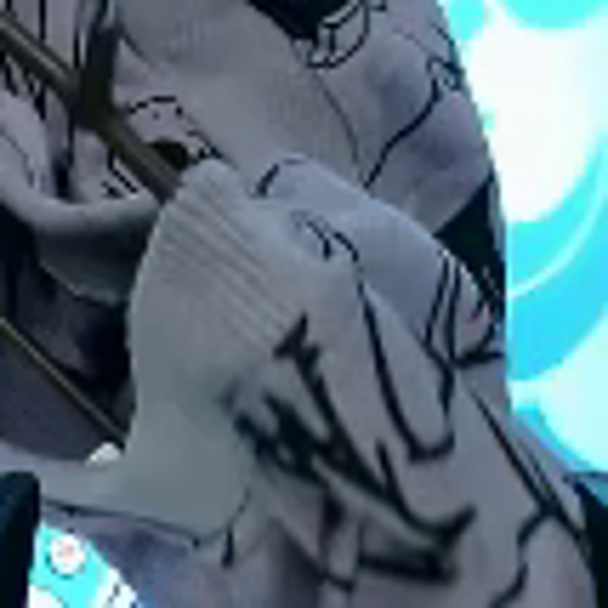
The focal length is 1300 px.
- Point 599,554 — depth?
A) 19 cm
B) 12 cm
C) 5 cm
D) 8 cm
- A
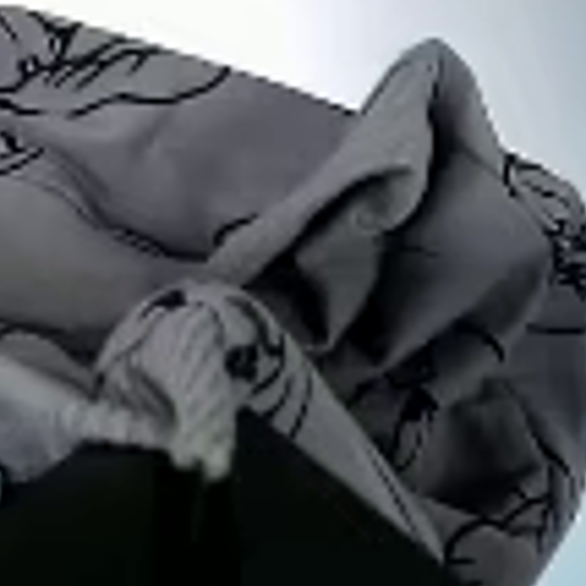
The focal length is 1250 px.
- Point 533,435 — depth?
A) 13 cm
B) 43 cm
C) 24 cm
D) 78 cm
- B
